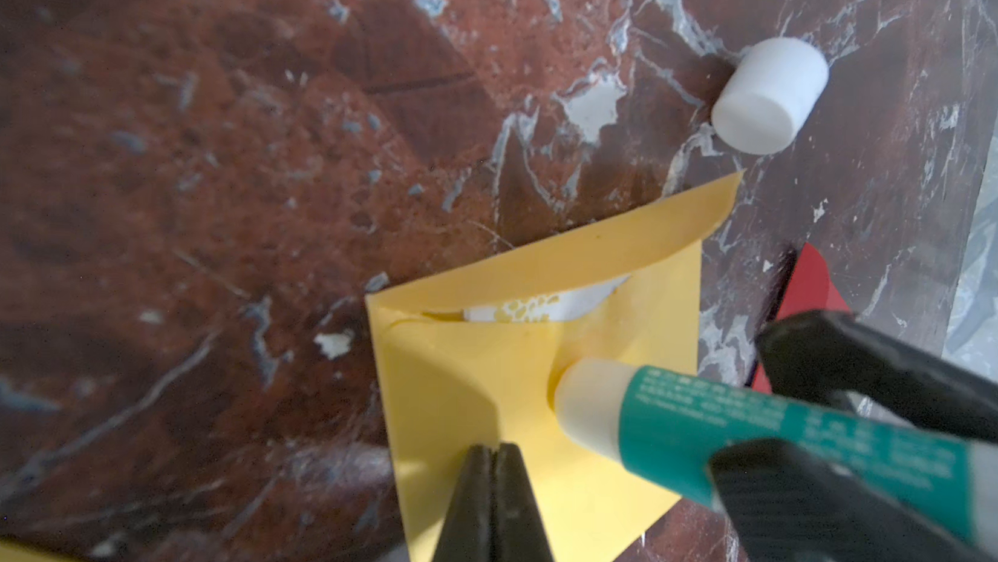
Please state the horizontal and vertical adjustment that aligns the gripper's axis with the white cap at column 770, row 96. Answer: In the gripper's frame, pointing the fingers straight at the white cap at column 770, row 96 calls for a shift of 7.6 cm right and 6.9 cm up.
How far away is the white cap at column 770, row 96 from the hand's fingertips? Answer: 11.7 cm from the fingertips.
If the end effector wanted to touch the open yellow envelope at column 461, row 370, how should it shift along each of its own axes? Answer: The gripper should go 0.7 cm left, 2.2 cm up and 0.6 cm forward.
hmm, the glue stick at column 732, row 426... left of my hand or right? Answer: From what I can see, right.
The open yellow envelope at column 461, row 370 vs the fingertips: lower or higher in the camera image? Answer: In the camera image, the open yellow envelope at column 461, row 370 appears higher than the fingertips.
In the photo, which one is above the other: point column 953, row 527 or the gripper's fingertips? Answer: The gripper's fingertips appear above point column 953, row 527 in the photo.
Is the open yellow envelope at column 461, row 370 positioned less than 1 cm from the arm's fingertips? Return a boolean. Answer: false
